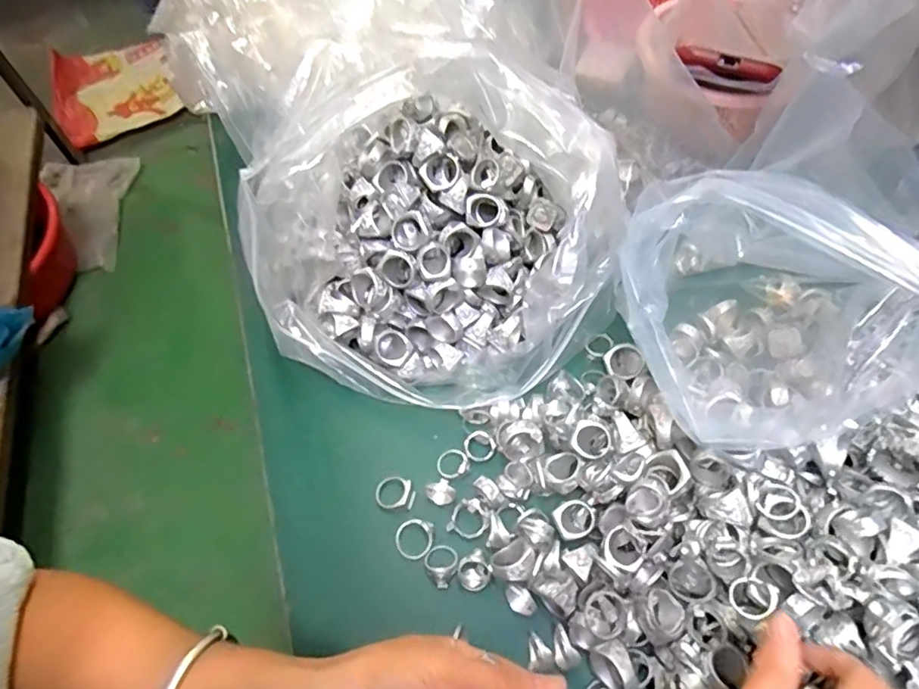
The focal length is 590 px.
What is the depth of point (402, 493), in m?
0.381
